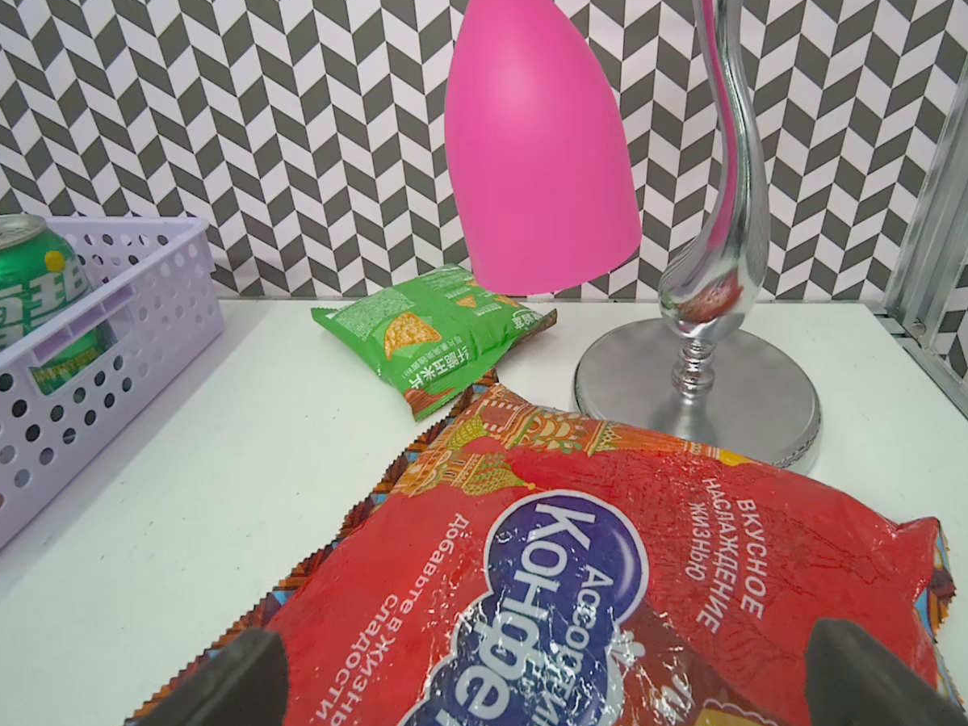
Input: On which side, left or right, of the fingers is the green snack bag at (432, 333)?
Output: left
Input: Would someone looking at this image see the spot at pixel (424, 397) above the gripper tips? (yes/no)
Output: Yes
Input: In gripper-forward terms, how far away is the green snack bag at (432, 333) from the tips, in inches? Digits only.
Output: 10
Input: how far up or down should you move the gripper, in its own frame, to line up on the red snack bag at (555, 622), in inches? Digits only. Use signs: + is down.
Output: 3
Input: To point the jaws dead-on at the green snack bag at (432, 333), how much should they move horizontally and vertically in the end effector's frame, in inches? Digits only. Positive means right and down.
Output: (-2, 3)
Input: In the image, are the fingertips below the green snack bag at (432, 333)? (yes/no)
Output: Yes
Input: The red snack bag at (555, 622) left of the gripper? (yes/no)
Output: No
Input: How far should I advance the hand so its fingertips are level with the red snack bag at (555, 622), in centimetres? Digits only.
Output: 6
